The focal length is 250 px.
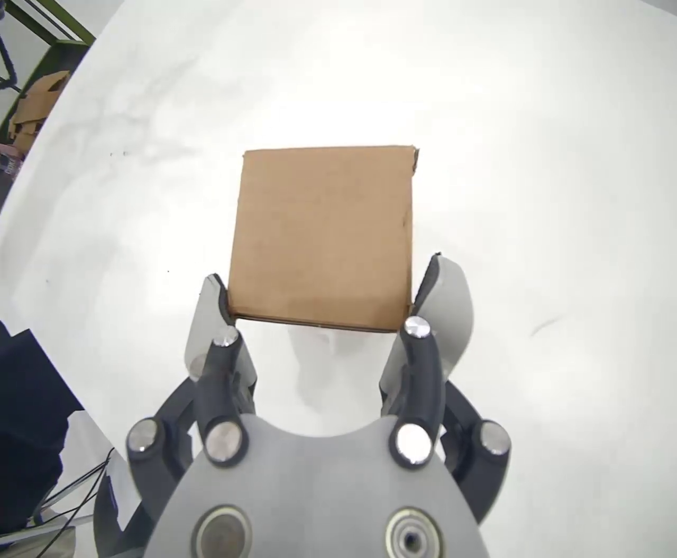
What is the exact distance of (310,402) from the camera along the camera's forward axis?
0.19 m

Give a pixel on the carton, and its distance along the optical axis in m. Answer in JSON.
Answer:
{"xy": [322, 238], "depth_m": 0.105}

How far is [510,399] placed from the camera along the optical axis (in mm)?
157

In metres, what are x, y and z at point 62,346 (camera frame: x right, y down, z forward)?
(-0.299, 0.089, 0.260)

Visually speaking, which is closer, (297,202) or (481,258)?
(297,202)

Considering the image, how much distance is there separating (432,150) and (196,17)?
0.34 meters

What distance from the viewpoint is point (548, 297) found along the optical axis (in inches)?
6.30

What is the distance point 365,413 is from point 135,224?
287 millimetres

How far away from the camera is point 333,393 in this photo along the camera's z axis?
18.6 cm

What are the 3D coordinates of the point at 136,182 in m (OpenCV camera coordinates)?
(-0.212, -0.093, 0.266)

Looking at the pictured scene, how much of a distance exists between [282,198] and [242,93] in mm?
214

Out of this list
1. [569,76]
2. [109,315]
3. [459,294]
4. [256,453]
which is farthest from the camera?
[109,315]

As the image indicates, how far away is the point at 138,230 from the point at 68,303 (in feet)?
0.41

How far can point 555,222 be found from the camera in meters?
0.17

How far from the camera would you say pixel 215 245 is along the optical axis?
9.10 inches

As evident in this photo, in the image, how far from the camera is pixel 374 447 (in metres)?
0.06

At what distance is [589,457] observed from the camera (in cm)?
13.8

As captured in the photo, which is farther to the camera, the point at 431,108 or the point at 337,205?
the point at 431,108
